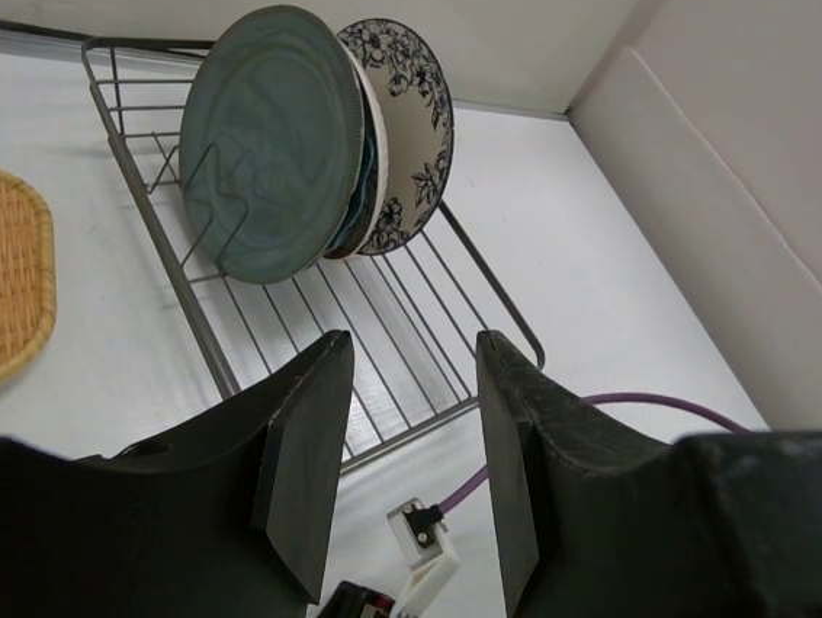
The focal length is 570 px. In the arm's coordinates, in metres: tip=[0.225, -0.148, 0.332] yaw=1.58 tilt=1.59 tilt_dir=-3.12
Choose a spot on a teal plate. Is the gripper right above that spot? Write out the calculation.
Teal plate: at (270, 156)
Where the gripper would land: (214, 587)
Gap right in the image ≈ -0.043 m, ignoring height (the point only appears right of the landing spot because of the viewpoint)
Gap up in the image ≈ 0.291 m
Image right, in the arm's axes = (cos(yaw), sin(yaw)) = (cos(1.58), sin(1.58)) = (-0.009, 1.000)
Image up, in the arm's axes = (-sin(yaw), cos(yaw)) = (-1.000, -0.009)
Move = gap right * image right + gap up * image up = -0.043 * (-0.009, 1.000) + 0.291 * (-1.000, -0.009) = (-0.291, -0.046) m
Target = tip + move = (0.225, -0.148) + (-0.291, -0.046) = (-0.066, -0.194) m
Distance to move = sqrt((-0.291)^2 + (-0.046)^2) = 0.295 m
Lined up (within 0.02 m)? 0.295 >= 0.02, so no
